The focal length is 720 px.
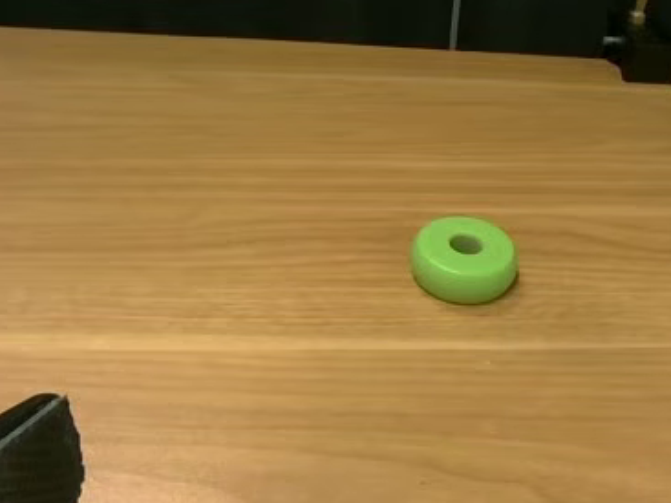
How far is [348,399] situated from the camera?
0.969ft

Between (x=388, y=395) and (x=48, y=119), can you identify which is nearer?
(x=388, y=395)

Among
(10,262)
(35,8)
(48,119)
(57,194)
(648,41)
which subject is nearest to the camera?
(10,262)

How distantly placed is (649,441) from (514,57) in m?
0.398

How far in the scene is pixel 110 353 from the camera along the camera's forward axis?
0.313 metres

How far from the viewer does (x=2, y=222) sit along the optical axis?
1.264ft

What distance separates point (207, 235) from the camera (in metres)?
0.381

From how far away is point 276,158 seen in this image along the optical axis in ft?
1.461

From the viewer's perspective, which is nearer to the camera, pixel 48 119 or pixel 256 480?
pixel 256 480

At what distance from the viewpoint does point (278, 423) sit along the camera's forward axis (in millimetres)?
285

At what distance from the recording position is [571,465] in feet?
0.886

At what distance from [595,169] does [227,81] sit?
0.271 meters

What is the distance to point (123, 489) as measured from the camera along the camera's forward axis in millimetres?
263

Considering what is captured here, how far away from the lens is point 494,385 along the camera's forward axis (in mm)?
302

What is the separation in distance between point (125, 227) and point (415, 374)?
0.174 meters

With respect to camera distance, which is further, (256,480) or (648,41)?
(648,41)

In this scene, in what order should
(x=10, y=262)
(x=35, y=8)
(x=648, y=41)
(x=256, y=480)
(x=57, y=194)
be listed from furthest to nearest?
(x=35, y=8) > (x=648, y=41) > (x=57, y=194) > (x=10, y=262) > (x=256, y=480)

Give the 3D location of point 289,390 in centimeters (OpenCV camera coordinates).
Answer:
(-1.8, 5.6, 29.9)

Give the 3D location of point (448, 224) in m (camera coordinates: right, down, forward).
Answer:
(0.058, -0.014, 0.360)

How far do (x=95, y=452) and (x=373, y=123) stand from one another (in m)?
0.288

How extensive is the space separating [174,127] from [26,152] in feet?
0.289

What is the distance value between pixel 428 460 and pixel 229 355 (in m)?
0.096

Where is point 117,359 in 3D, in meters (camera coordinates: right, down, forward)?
(-0.089, 0.044, 0.311)
